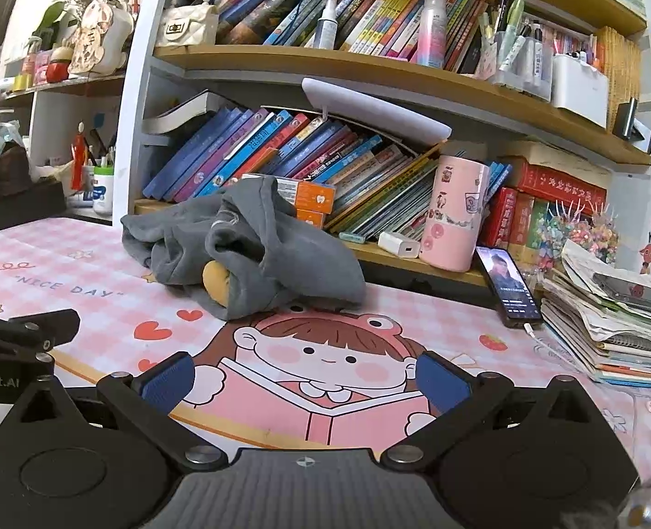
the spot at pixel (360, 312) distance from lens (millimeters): 388
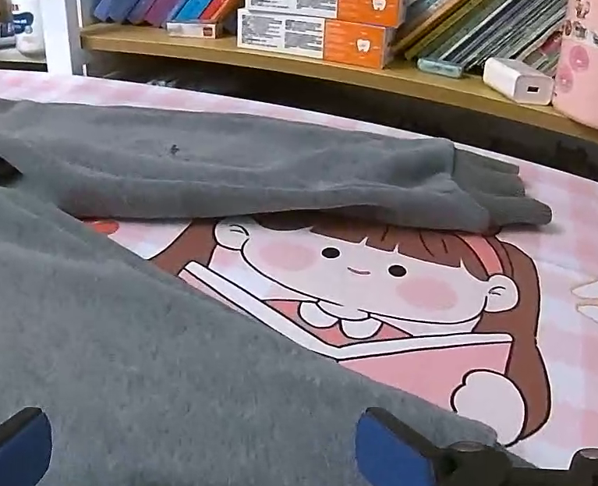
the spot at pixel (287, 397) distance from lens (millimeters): 204
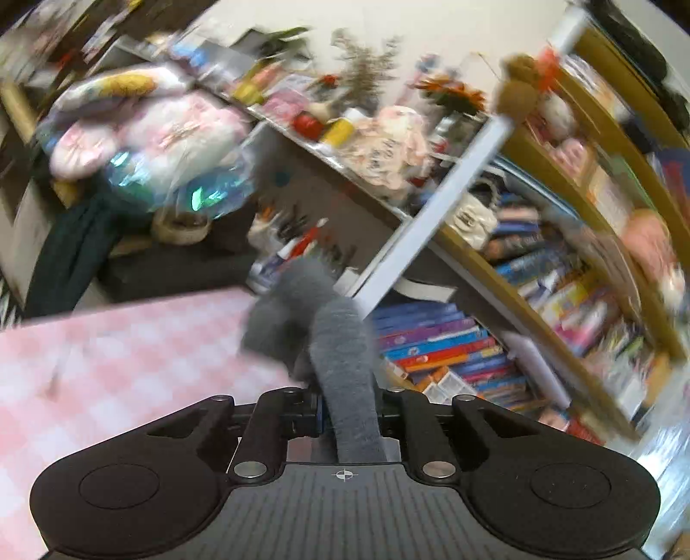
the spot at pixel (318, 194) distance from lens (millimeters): 865
